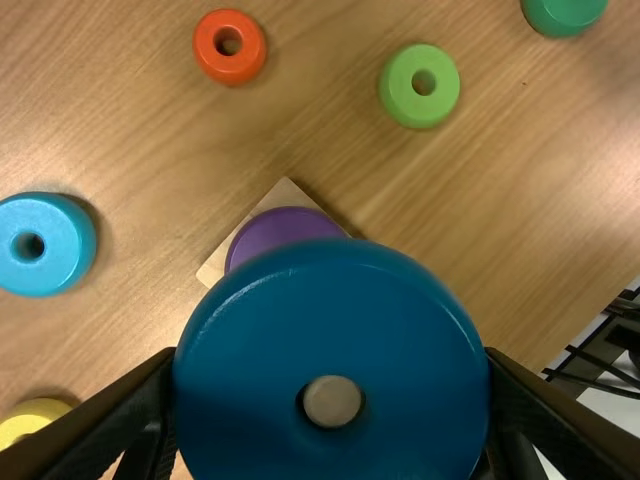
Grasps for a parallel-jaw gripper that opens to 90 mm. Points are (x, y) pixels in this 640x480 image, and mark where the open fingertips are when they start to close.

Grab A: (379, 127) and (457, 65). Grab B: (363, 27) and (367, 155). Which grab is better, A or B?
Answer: A

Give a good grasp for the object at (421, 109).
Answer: [[381, 46], [446, 134]]

